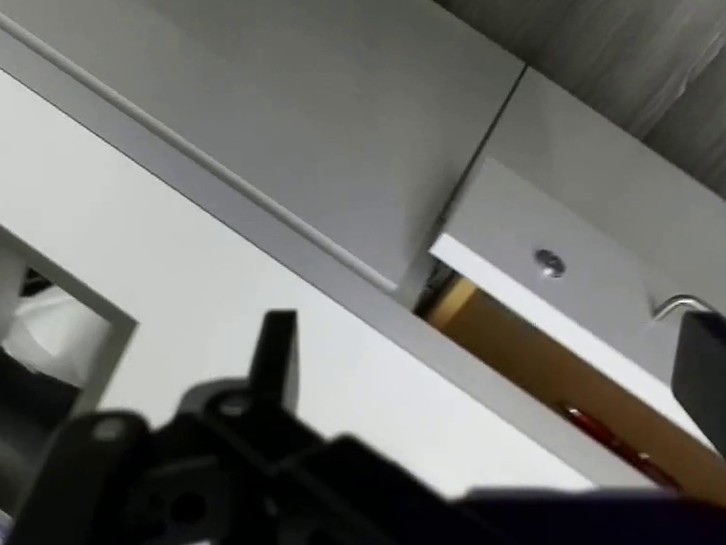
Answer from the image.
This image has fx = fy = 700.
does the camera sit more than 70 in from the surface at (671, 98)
no
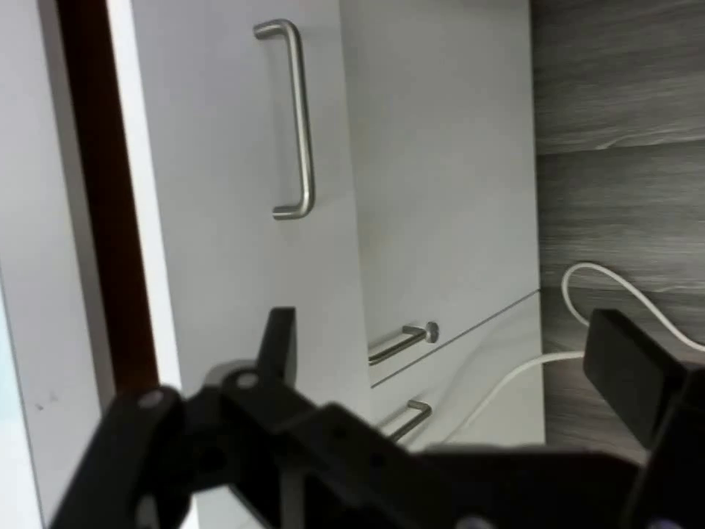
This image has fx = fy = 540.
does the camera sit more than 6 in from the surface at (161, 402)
no
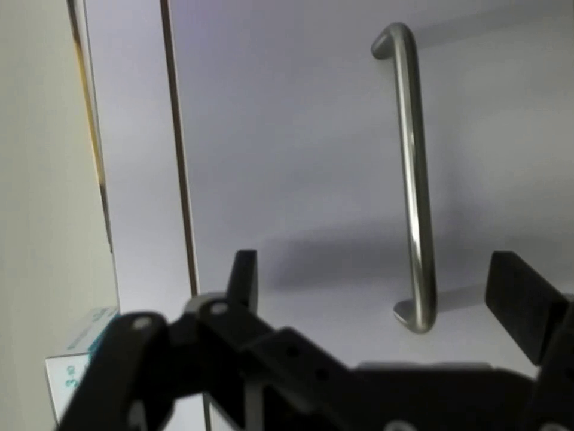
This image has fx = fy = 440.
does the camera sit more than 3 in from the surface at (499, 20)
yes
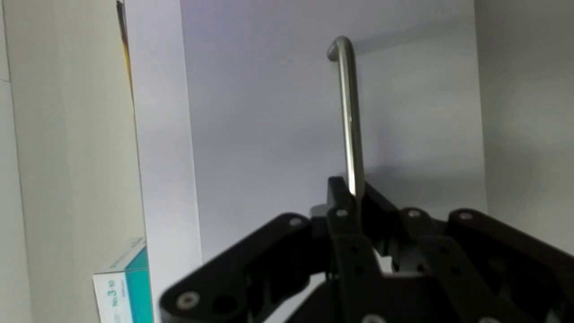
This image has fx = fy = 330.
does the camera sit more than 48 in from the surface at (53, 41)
no
